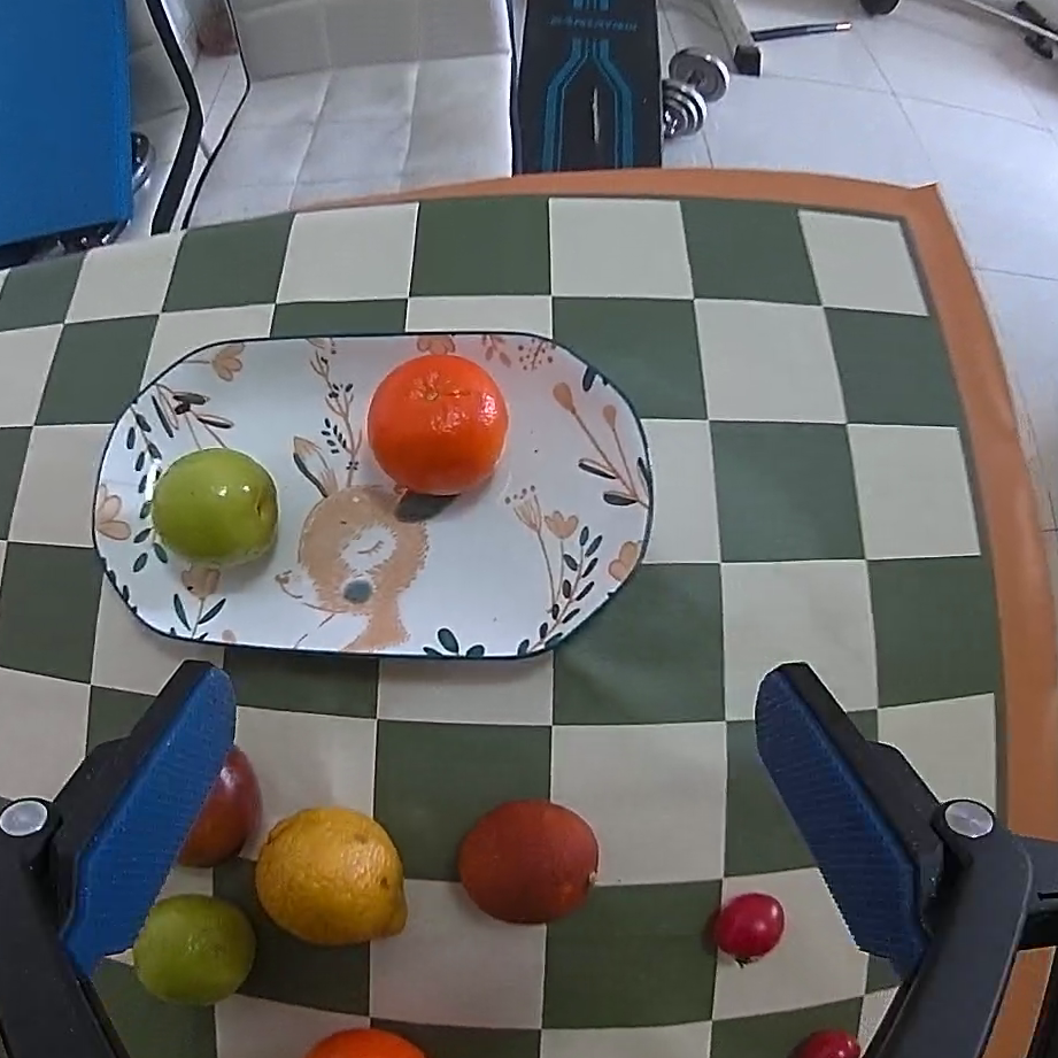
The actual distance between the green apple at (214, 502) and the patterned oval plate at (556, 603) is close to 6.2 in.
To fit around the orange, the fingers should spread 2.5 in.
